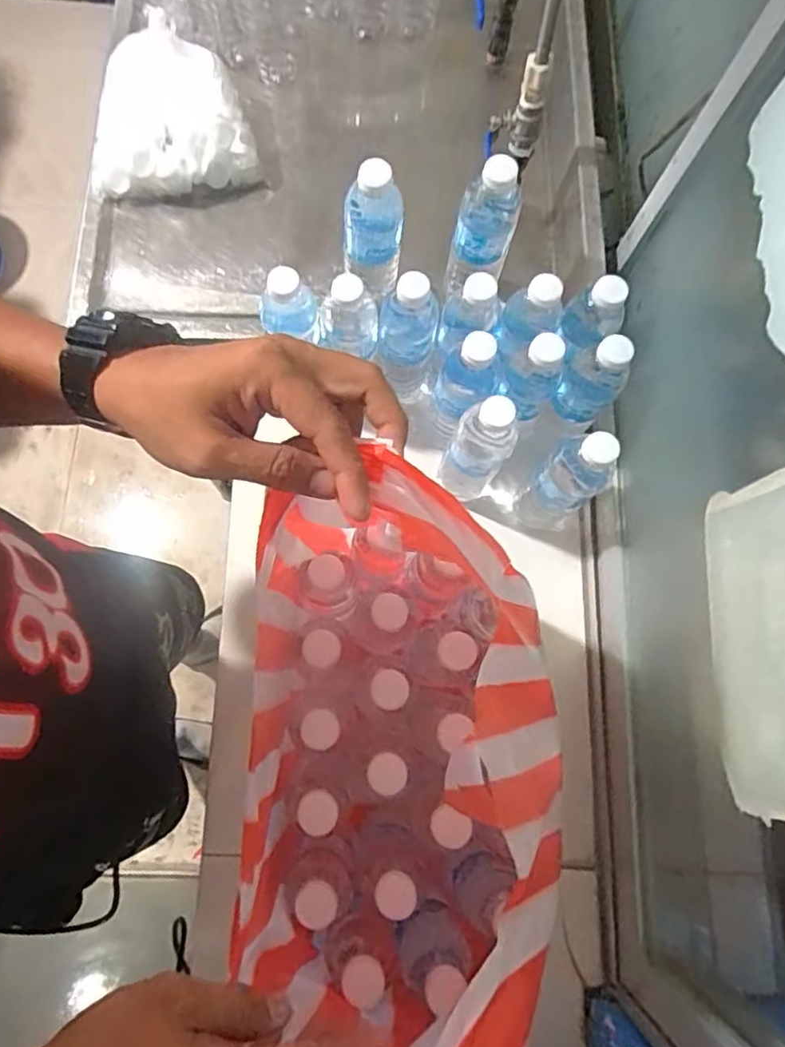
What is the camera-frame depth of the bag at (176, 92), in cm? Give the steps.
Edge pixels: (159, 7), (159, 200)
Physical span across the line of sight ≈ 24.6 cm
Span in the image = 200 - 7 = 193 px
Focal length ≈ 620 px
Depth = focal length · physical span / span in the image = 620 · 24.6 / 193 = 79.0 cm
